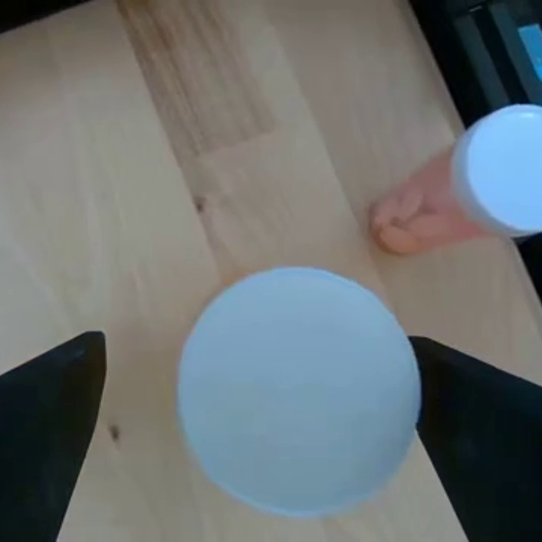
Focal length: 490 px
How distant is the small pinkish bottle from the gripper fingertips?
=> 6.4 cm
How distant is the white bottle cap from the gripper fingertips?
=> 2.4 cm
